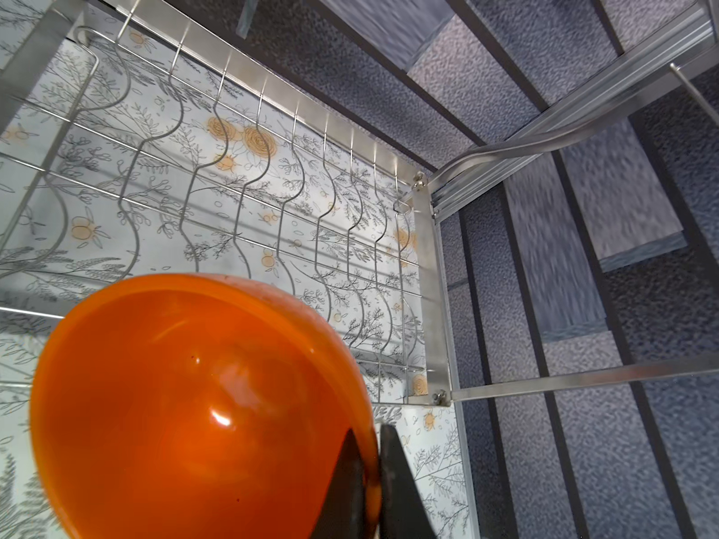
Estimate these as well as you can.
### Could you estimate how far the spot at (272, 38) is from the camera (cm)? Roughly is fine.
Looks like 36 centimetres.

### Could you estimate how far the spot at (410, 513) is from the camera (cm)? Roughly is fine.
Looks like 6 centimetres.

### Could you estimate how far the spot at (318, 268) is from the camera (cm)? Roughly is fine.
Looks like 35 centimetres.

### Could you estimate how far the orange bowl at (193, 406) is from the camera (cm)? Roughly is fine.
Looks like 12 centimetres.

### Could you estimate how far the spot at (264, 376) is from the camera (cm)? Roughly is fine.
Looks like 13 centimetres.

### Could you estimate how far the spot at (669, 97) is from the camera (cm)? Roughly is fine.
Looks like 35 centimetres.

